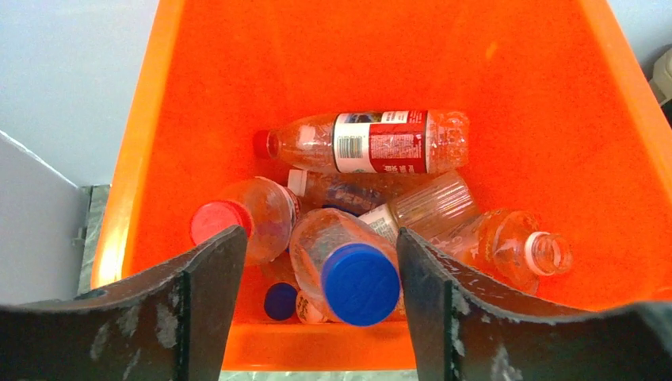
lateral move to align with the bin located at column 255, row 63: 7cm left
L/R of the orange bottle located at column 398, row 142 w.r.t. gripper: right
